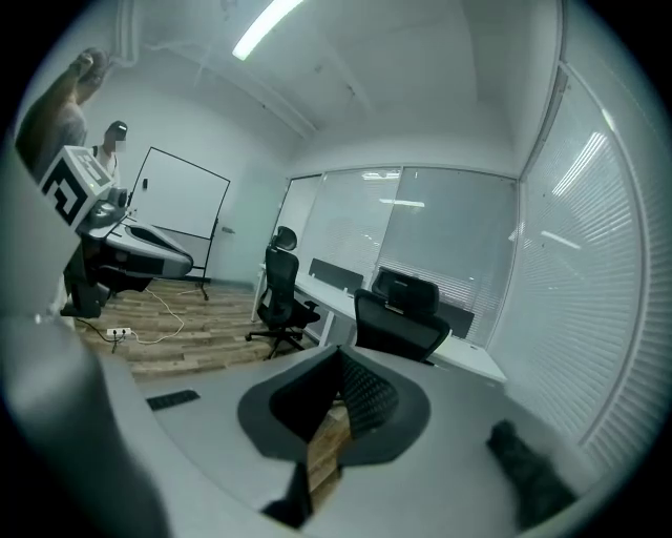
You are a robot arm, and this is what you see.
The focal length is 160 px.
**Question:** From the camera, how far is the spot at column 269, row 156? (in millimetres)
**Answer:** 2574 mm

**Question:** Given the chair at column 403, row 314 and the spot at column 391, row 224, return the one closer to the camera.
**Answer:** the chair at column 403, row 314

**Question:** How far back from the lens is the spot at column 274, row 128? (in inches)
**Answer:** 96.2 in

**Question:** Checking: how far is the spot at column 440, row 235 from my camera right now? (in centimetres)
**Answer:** 136.0 cm

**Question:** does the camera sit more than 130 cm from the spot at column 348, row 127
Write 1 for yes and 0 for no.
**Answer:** 1

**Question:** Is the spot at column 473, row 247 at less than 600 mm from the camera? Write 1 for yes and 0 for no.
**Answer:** 0

